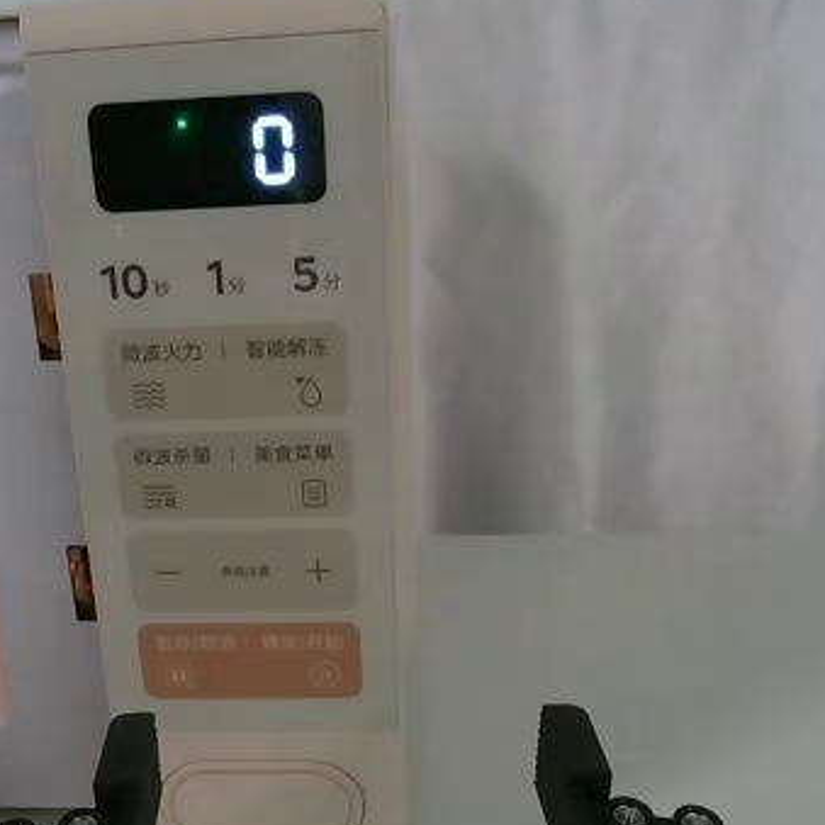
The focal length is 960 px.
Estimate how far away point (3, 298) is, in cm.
22.9
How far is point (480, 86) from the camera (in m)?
0.533
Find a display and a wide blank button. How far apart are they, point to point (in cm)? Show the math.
Display: at (183, 152), depth ≈ 21.4 cm
Wide blank button: at (220, 801), depth ≈ 27.0 cm
Offset in the image plane ≈ 16.8 cm
Depth offset = 27.0 − 21.4 = 5.6 cm
Distance = √(offset in the image plane² + depth offset²) = √(16.8² + 5.6²) = 17.7 cm
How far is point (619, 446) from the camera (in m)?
0.588
